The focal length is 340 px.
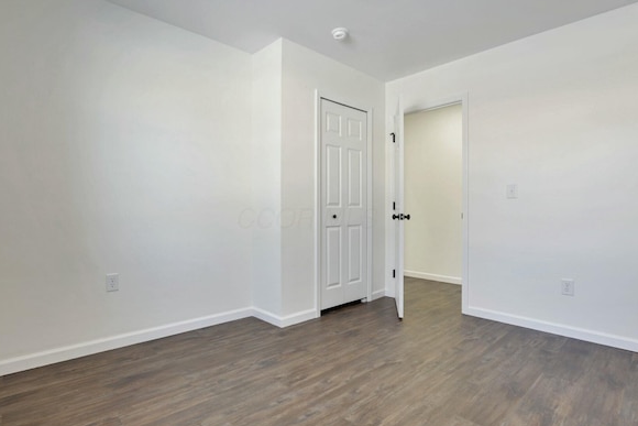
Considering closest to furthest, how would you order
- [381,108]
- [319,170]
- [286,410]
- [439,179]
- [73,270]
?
[286,410] < [73,270] < [319,170] < [381,108] < [439,179]

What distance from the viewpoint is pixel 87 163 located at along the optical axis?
7.42 feet

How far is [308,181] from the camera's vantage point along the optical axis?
3118mm

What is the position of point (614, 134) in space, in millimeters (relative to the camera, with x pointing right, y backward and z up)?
(2149, -2571, 568)

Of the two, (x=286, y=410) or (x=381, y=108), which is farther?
(x=381, y=108)

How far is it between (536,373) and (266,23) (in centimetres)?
305

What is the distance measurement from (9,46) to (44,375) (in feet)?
6.54

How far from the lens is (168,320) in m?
2.65

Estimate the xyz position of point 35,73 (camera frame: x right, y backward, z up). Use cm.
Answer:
(-178, -208, 88)

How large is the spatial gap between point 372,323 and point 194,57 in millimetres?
2724

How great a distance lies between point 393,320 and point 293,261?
105cm

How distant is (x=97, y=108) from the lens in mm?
2308

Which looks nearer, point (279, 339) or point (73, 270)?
point (73, 270)

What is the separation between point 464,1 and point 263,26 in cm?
148

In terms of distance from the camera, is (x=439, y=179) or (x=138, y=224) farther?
(x=439, y=179)

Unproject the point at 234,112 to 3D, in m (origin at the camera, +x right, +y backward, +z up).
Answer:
(-0.77, -3.07, 0.91)

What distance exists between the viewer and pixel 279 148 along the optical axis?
290 centimetres

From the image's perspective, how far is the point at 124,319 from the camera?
2424 millimetres

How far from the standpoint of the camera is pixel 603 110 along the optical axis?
103 inches

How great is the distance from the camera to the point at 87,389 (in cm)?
184

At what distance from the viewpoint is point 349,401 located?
69.4 inches

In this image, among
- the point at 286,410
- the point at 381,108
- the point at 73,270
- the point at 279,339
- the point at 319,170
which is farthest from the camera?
the point at 381,108

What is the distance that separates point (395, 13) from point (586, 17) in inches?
57.4
